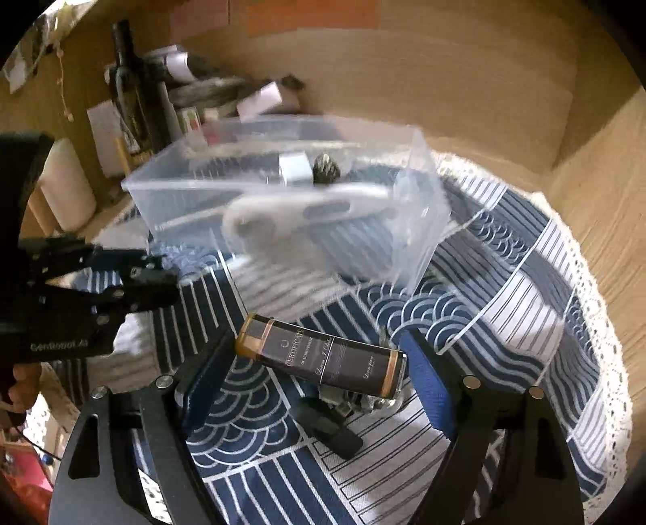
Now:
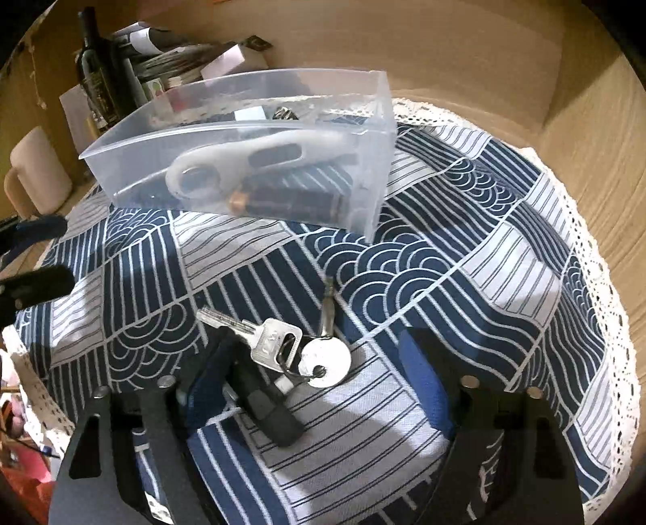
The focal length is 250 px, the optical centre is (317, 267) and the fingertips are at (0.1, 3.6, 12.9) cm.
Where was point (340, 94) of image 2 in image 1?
[374, 143]
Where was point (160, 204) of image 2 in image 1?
[208, 244]
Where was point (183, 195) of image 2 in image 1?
[238, 241]
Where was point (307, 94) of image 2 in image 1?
[342, 140]
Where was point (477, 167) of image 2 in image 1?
[495, 219]
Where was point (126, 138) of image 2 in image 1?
[176, 176]
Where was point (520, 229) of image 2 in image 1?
[531, 277]
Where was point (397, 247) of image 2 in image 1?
[433, 299]
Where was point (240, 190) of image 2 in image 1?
[293, 240]
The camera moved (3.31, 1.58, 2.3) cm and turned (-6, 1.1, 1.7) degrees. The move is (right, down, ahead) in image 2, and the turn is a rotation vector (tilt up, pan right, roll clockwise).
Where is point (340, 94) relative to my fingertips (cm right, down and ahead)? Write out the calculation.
Match in image 1: (374, 143)
Lens distortion: too large to triangulate
Depth by eye ≈ 21.9 cm
Right of the camera ≈ 2.5 cm
Down from the camera ≈ -18.4 cm
Offset = (right, down, depth) − fingertips = (2.5, -18.4, 21.9) − (0.1, 3.6, 12.9) = (2.4, -22.0, 9.0) cm
Between the fingers? no
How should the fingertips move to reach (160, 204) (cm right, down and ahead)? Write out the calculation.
Match in image 1: (208, 244)
Lens distortion: too large to triangulate
Depth by eye ≈ 17.1 cm
Right of the camera ≈ -12.9 cm
Down from the camera ≈ -5.1 cm
Offset = (right, down, depth) − fingertips = (-12.9, -5.1, 17.1) − (0.1, 3.6, 12.9) = (-13.0, -8.7, 4.2) cm
Between the fingers? no
